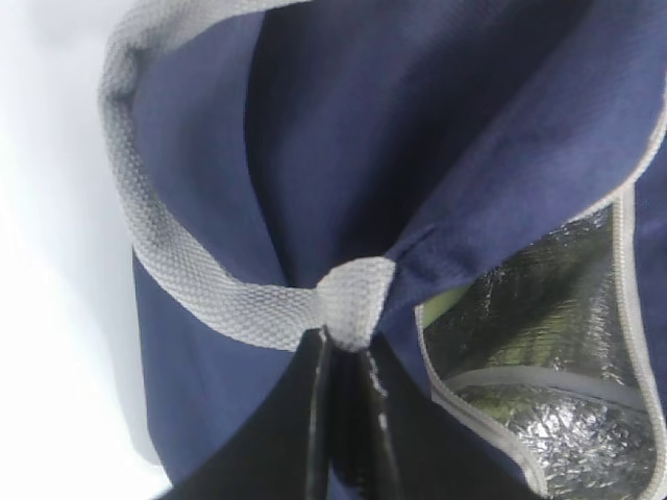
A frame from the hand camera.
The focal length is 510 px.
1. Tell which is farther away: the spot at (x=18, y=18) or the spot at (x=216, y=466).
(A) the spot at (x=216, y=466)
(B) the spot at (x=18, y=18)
(B)
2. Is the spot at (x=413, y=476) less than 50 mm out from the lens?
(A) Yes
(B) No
(B)
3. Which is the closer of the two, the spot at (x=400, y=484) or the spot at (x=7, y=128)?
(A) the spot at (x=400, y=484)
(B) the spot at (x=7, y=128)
(A)
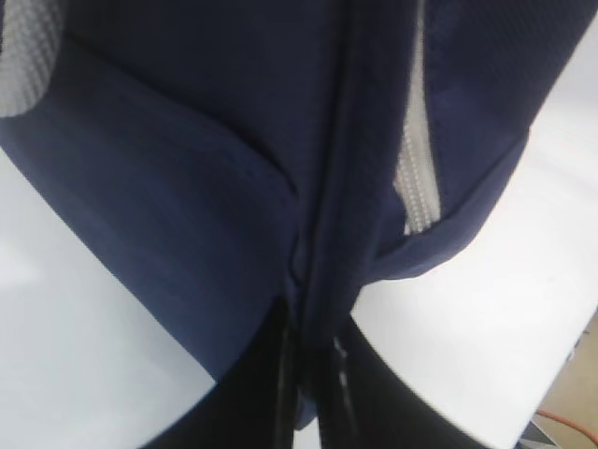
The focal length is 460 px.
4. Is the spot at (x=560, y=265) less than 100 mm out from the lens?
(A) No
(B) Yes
(A)
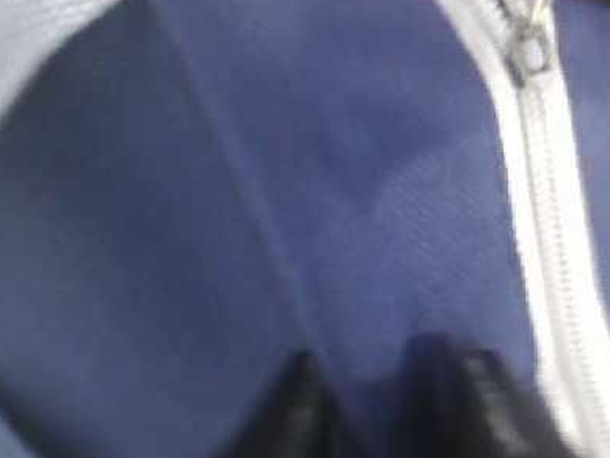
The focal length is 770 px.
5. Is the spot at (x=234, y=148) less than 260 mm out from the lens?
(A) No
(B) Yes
(B)
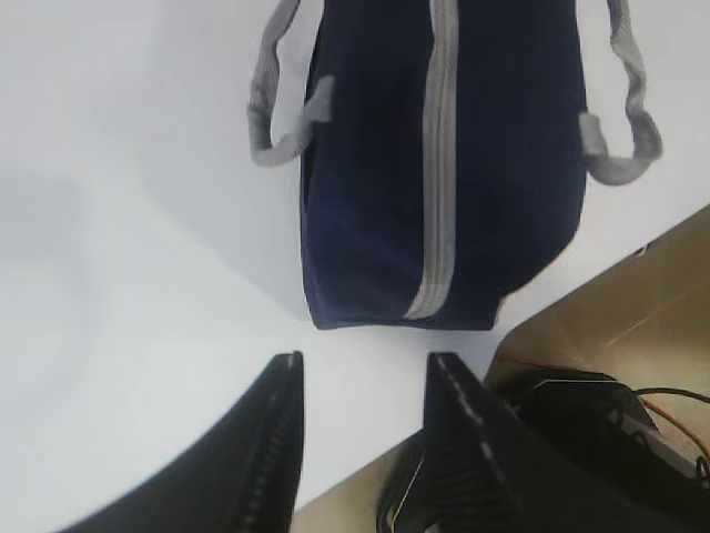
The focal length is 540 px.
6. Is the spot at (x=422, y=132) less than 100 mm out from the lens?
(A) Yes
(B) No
(B)
